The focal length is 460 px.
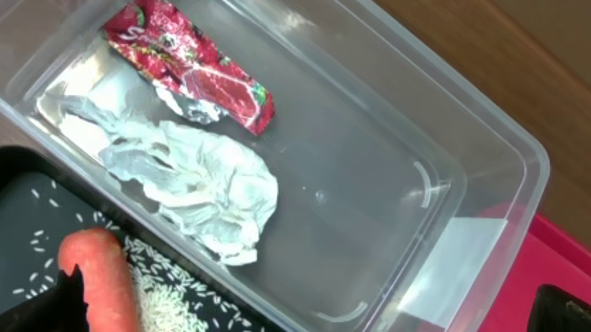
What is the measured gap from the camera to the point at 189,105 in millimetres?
342

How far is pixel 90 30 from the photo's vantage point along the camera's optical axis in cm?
33.4

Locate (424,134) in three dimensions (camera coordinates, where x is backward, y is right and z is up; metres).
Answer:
(-0.371, 0.104, 0.026)

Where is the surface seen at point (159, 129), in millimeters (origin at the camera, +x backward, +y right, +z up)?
(-311, -91, 25)

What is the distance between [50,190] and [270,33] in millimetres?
201

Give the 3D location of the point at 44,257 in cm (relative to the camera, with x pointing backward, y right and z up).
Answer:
(-31.3, -16.7, -6.1)

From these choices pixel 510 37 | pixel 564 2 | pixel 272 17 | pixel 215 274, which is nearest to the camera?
pixel 215 274

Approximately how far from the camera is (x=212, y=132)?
349mm

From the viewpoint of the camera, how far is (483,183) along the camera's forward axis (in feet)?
1.121

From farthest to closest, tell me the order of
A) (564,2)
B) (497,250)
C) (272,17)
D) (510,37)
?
(510,37), (564,2), (272,17), (497,250)

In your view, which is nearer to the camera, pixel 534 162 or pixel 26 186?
pixel 534 162

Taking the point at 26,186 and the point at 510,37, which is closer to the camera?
the point at 26,186

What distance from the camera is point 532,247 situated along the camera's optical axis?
39.5 centimetres

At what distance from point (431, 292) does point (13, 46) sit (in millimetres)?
310

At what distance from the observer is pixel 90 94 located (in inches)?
13.21

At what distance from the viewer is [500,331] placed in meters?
0.376

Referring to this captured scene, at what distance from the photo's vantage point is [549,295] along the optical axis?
88 mm

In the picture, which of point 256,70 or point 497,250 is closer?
point 497,250

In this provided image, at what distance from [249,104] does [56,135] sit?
0.448 ft

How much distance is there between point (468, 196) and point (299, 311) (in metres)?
0.157

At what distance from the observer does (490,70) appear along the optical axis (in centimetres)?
42.3

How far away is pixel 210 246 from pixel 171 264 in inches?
1.84

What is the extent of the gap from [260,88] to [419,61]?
0.390 ft
